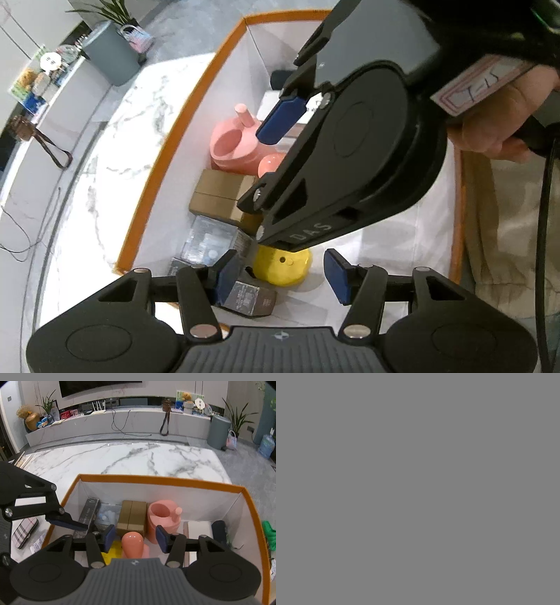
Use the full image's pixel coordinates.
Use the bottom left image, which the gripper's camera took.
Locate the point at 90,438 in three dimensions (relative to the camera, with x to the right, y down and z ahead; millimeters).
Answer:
(-617, -798, 1558)

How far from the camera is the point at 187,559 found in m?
0.192

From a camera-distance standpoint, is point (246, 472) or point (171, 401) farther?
point (171, 401)

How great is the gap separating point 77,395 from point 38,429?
3.024ft

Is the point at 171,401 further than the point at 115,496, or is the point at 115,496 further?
the point at 171,401

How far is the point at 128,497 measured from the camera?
8.95 inches

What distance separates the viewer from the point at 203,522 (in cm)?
22.6

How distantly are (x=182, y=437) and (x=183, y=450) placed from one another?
1.218 metres

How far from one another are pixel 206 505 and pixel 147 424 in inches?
60.76

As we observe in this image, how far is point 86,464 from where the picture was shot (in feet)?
1.387

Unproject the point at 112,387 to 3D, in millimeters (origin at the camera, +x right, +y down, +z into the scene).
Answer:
(-322, -1484, 1266)

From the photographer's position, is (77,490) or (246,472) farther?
(246,472)

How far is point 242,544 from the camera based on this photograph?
15.3cm

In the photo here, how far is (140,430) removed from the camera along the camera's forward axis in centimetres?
151.9

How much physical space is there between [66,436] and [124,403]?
3.319ft

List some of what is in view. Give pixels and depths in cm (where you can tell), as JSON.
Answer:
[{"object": "plaid case", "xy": [24, 533]}, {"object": "black carton", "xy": [88, 514], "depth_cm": 21.4}, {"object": "pink cup-shaped container", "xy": [162, 516]}, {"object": "orange-rimmed white box", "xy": [155, 481], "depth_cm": 19.4}, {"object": "cardboard box", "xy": [131, 515], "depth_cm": 21.1}, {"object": "clear plastic case", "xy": [108, 513]}]

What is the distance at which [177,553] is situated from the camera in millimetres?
68

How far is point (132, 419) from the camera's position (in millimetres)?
1412
